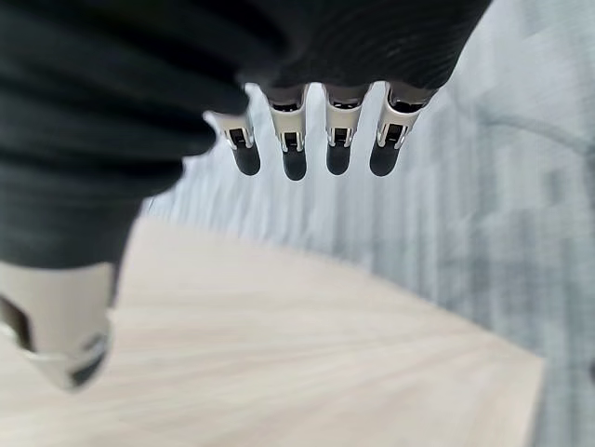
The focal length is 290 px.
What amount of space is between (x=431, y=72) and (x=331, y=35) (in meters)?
0.037

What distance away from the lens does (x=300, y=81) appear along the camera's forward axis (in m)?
0.079

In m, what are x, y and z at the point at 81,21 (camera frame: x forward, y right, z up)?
(0.041, -0.028, 0.030)

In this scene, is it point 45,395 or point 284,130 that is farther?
point 45,395

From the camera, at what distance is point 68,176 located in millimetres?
48

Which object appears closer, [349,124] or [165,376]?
[349,124]

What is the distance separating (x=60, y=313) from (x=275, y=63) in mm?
86

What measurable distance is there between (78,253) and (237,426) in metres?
0.179

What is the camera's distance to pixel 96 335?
0.315 feet

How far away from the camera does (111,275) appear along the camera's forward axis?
74 mm

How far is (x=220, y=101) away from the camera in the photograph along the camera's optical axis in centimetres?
6.2

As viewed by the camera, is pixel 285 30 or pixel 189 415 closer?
pixel 285 30

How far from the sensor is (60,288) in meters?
0.073

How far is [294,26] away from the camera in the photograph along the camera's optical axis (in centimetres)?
6.1

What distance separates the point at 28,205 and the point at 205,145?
3.4 cm

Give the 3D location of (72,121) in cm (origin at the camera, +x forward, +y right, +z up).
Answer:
(4.4, -3.1, 1.7)

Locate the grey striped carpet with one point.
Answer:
[521,214]

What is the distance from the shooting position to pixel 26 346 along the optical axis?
89mm
